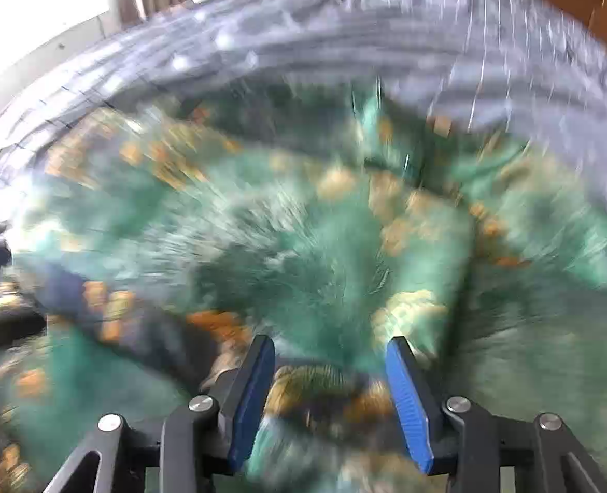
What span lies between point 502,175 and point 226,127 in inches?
9.38

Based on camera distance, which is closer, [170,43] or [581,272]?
[581,272]

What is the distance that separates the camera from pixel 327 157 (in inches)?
9.50

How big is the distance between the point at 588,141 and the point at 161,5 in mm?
2284

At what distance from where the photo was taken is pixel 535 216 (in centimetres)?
20.2

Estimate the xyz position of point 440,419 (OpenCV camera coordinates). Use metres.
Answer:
(0.034, 0.043, 0.066)

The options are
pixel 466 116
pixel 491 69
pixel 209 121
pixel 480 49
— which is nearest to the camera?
pixel 209 121

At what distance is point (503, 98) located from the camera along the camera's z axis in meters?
0.389

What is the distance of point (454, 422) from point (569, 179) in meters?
0.286

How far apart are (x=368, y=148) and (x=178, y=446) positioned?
0.790 ft

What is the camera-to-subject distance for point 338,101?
284 millimetres

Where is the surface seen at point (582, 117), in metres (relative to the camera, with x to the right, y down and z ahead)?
(0.542, -0.266, 0.412)

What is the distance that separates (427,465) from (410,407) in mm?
21

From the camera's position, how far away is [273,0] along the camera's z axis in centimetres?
79.1

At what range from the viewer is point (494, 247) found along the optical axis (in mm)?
184

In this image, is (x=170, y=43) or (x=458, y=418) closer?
(x=458, y=418)

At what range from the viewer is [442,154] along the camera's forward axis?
255 mm

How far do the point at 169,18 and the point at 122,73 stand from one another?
19.08 inches

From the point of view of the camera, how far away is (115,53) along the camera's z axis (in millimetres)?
539

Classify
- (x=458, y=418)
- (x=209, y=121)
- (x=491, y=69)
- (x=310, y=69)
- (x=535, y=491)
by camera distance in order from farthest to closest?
(x=491, y=69) > (x=310, y=69) > (x=209, y=121) > (x=458, y=418) > (x=535, y=491)

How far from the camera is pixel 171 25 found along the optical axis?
64.9 cm

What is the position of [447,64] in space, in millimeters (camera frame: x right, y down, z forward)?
(247, -328, 461)

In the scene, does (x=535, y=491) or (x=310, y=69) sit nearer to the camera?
(x=535, y=491)
